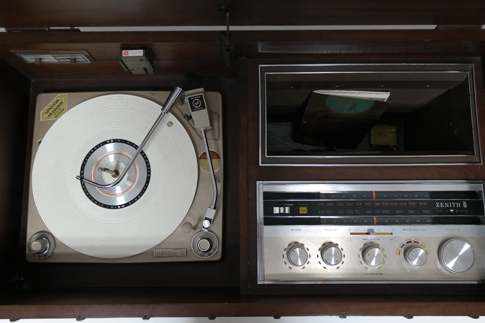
Operator: Where along the depth axis is the metal hinge at (41, 29), counting from the camera? [centimetres] No need to be exact. Just the number.
Robot: 55
Operator: The radio dial at (456, 255) is how far from the camera? [centimetres] No need to be exact. Just the number.
Robot: 53
Operator: How far away does the turntable platter at (127, 200) sit from the point where this was shot? [centimetres] No need to be exact. Just the number.
Robot: 60
Operator: If I'm looking through this camera, how far away is the surface at (45, 151)? [centimetres] No need to be exact. Just the number.
Robot: 62
Operator: How much is the distance from the metal hinge at (41, 29) to the turntable platter at (127, 200)? [centimetres] No need to be exact. Just the number.
Robot: 29
Operator: What is the distance between the surface at (45, 151) and the radio dial at (456, 255), measured point to point? [centimetres] No need to be exact. Just the number.
Robot: 66
Operator: I'd like the distance from the camera to the surface at (261, 210). [centimetres] No need to be exact. Just the number.
Robot: 54
